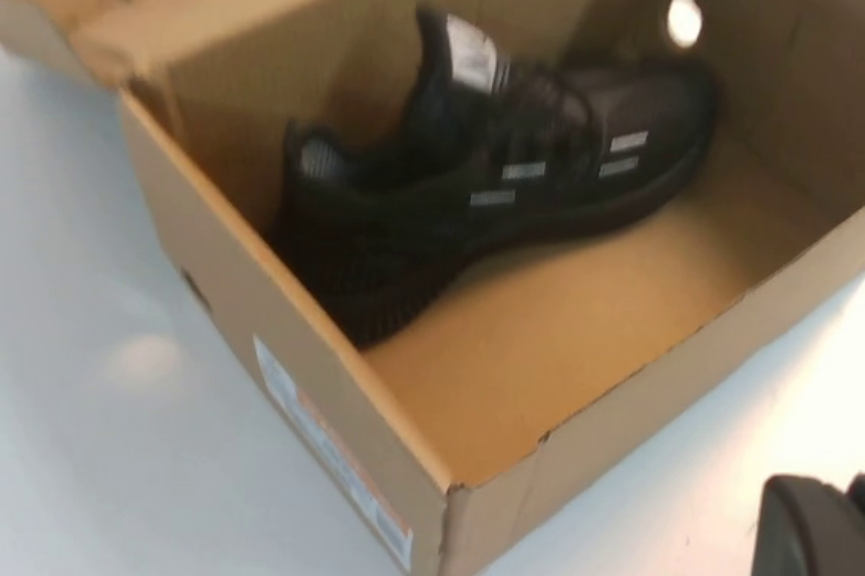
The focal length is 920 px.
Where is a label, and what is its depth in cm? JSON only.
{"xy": [333, 453], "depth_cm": 38.5}
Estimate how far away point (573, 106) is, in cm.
45.6
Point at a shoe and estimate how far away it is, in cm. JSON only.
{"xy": [511, 153], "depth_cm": 43.3}
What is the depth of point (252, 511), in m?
0.42
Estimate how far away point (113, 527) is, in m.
0.41
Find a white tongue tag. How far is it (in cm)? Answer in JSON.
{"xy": [474, 51], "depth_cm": 40.7}
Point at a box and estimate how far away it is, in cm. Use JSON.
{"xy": [460, 430], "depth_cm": 44.1}
